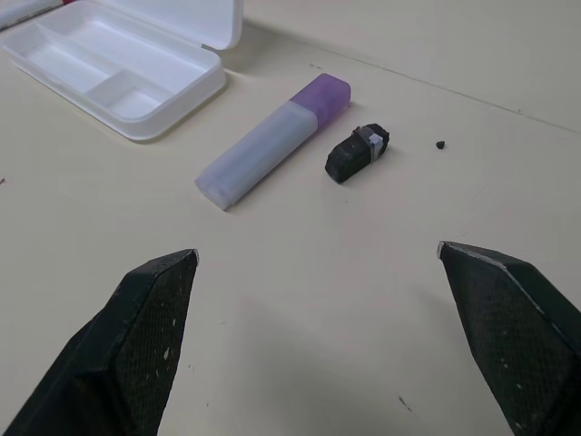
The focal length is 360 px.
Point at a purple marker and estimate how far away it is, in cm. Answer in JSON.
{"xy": [232, 174], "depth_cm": 19.5}
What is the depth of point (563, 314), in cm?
6.2
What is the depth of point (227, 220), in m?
0.19
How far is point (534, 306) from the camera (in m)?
0.07
